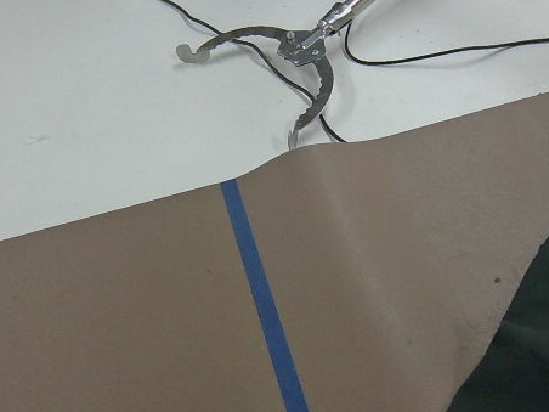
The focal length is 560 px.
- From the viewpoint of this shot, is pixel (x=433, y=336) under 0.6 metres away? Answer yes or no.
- Yes.
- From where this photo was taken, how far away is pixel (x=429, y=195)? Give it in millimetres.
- I'd say 330 millimetres.
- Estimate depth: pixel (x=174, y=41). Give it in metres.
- Looks like 0.612 metres.
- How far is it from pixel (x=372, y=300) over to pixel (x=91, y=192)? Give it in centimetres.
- Around 29.4 centimetres.
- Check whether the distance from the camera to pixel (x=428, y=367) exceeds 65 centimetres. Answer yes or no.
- No.
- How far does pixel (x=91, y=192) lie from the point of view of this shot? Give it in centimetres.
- It's 49.2 centimetres away.
